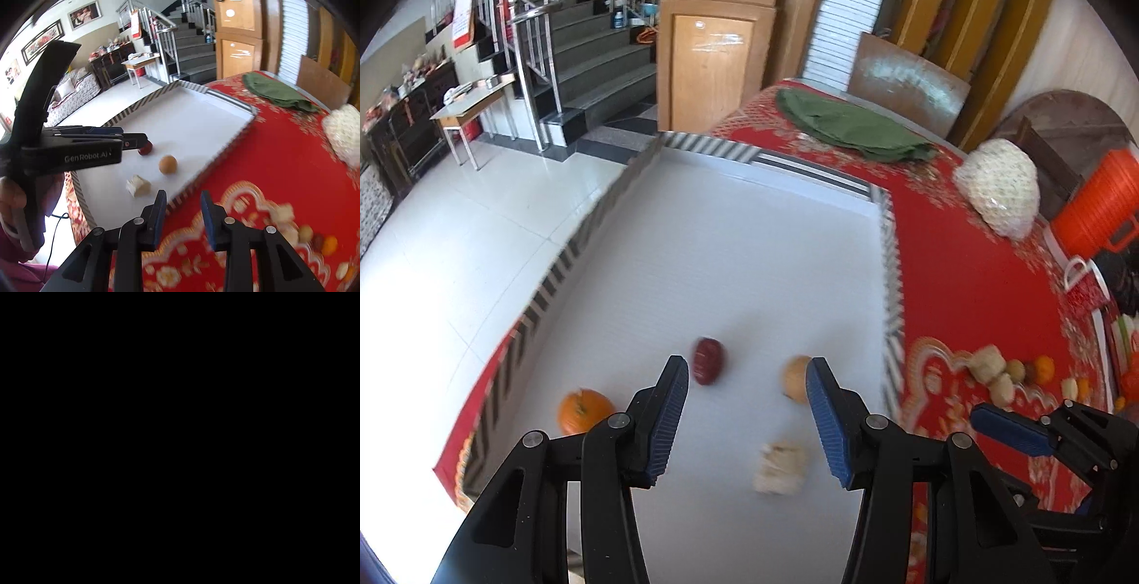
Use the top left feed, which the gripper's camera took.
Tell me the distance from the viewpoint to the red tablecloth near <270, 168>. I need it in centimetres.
Somewhere near 18.8 centimetres.
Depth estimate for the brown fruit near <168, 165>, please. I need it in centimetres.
It's about 19.1 centimetres away.
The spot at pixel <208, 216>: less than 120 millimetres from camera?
Yep
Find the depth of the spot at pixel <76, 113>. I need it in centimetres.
That's 219.9 centimetres.
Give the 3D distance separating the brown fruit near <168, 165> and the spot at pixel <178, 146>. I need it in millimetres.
Best guess: 54 millimetres.
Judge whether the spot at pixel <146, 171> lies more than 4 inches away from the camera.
Yep
